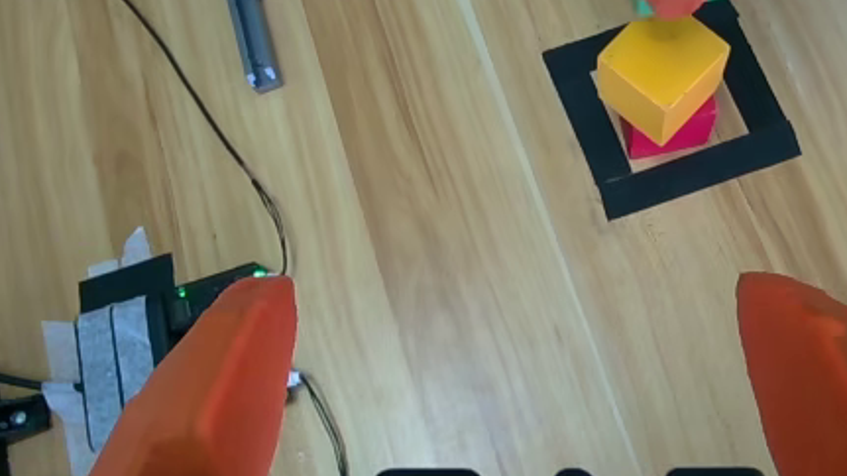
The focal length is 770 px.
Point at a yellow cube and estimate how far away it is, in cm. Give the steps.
Position in the image: (659, 69)
Edge pixels: (620, 113), (700, 24)
Apparent size = sqrt((700 - 620)^2 + (113 - 24)^2) = 120 px
Actual size ≈ 5.0 cm
Distance from the camera = focal length * actual size / apparent size = 770 * 5.0 / 120 = 32.1 cm
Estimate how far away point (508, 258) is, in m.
0.393
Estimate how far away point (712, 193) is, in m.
0.386
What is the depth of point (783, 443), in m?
0.123
